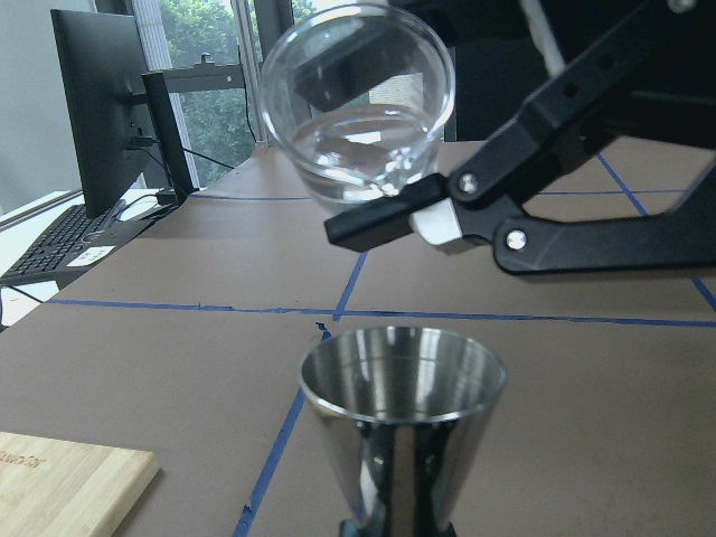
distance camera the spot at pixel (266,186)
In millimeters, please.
About 1072 mm
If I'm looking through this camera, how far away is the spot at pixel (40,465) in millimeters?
About 395 mm
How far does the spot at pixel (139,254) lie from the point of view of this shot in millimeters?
About 802 mm
